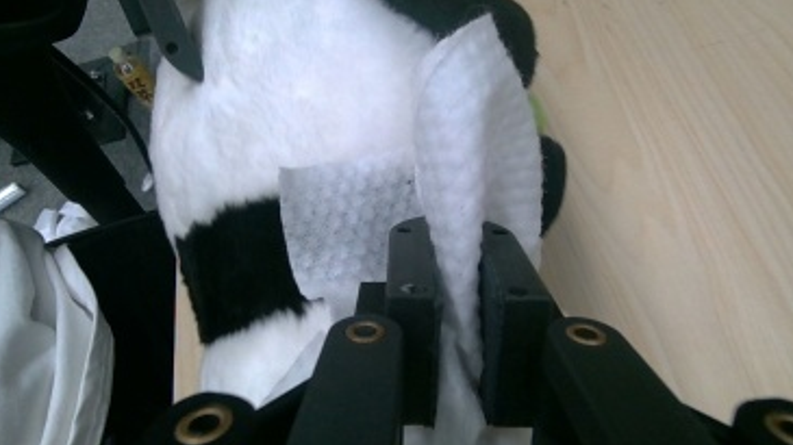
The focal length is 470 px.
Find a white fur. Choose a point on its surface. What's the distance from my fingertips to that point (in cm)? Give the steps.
Where the fingertips would meet: at (437, 249), depth ~ 11.2 cm
White fur: at (298, 103), depth ~ 13.4 cm
Forward = object depth - fingertip depth = 13.4 - 11.2 = 2.2 cm
Right of the fingertips ~ -3.8 cm
Down from the fingertips ~ -4.0 cm
Straight-line distance = sqrt(forward**2 + right**2 + down**2) = sqrt(2.2**2 + (-3.8)**2 + (-4.0)**2) = 5.9 cm
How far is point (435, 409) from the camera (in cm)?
8.1
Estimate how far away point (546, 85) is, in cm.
27.8
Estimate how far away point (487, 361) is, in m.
0.082
